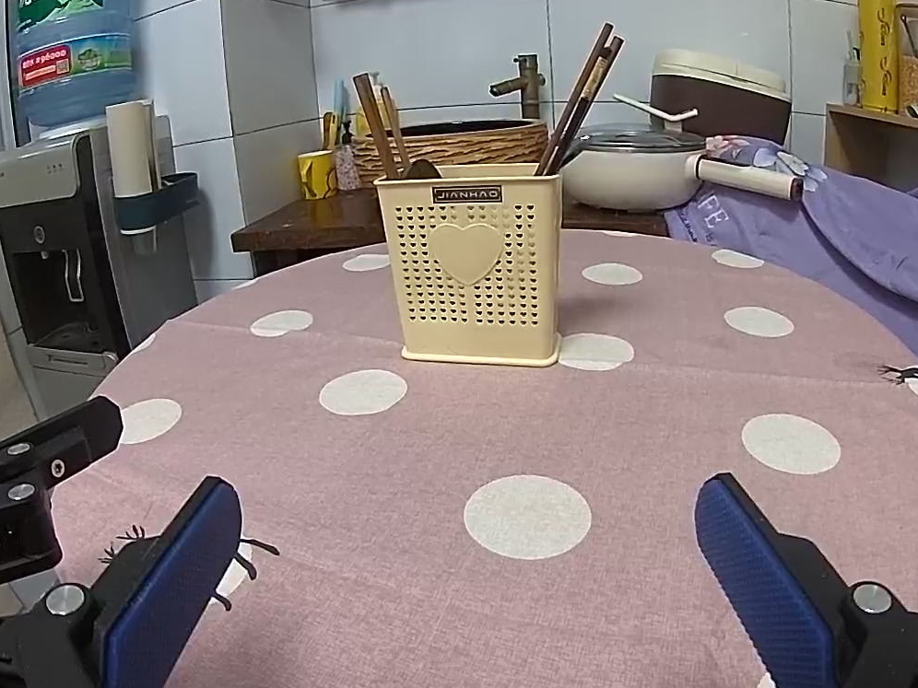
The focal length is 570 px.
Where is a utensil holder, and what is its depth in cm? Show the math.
Location: (474, 234)
Edges: (391, 264), (558, 264)
Size in pixels = 558 - 391 = 167 px
Physical size ≈ 13.3 cm
Depth = focal length · physical size / size in pixels = 570 · 13.3 / 167 = 45.4 cm
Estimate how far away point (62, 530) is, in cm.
28.3
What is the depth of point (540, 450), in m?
0.356
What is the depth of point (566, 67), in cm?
123.0
